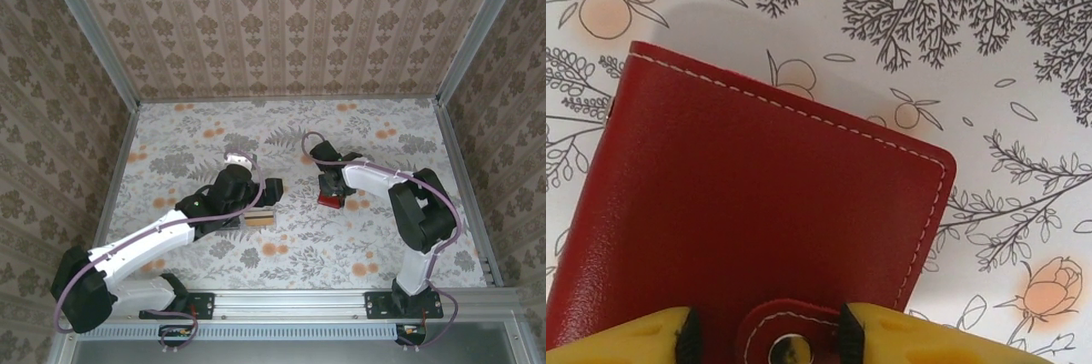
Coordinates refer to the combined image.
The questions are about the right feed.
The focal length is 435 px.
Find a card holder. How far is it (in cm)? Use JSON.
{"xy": [750, 226], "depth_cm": 9.3}
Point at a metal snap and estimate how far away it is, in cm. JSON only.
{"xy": [789, 355], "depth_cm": 9.4}
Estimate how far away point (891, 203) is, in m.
0.097
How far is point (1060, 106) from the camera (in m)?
0.117
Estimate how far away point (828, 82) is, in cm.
10.8
